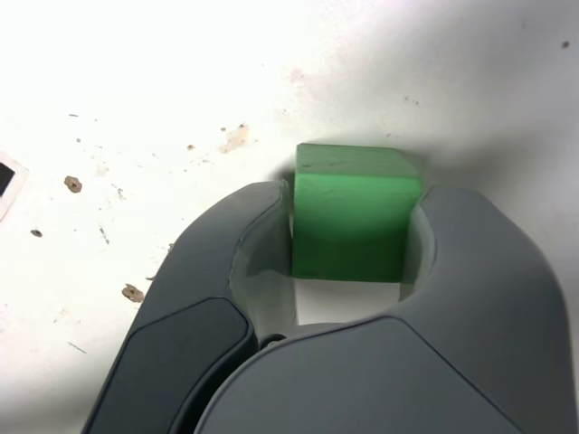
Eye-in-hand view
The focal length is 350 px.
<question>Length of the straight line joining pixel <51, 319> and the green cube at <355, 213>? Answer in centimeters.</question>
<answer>Around 19.6 cm, point to point.</answer>
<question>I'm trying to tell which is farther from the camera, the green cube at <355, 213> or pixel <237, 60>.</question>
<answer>Pixel <237, 60> is farther.</answer>
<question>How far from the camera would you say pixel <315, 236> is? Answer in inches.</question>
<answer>Around 4.4 in.</answer>
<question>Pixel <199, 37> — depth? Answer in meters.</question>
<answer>About 0.128 m from the camera.</answer>
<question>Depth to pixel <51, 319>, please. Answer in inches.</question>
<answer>Maybe 8.1 in.</answer>
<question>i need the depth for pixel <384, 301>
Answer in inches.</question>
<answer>It's about 7.1 in away.</answer>
